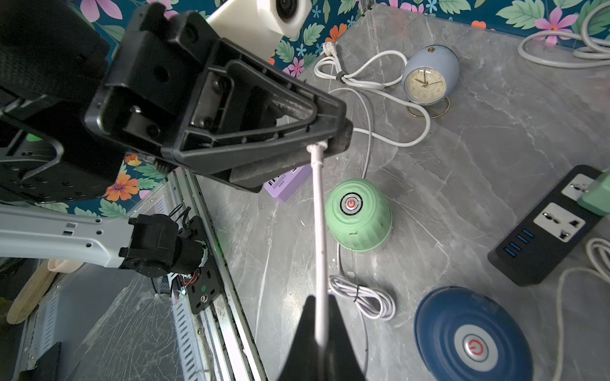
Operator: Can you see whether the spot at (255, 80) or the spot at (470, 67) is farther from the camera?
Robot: Of the spot at (255, 80) and the spot at (470, 67), the camera is farther from the spot at (470, 67).
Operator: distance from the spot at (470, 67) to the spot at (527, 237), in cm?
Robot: The distance separating the spot at (470, 67) and the spot at (527, 237) is roughly 32.7 cm.
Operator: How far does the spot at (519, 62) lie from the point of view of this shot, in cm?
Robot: The distance from the camera to the spot at (519, 62) is 38.8 cm.
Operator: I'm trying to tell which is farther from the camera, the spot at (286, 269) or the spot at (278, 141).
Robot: As for the spot at (286, 269) and the spot at (278, 141), the farther away is the spot at (286, 269).
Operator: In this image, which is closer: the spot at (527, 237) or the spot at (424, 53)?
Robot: Of the spot at (527, 237) and the spot at (424, 53), nearest the camera position is the spot at (527, 237).
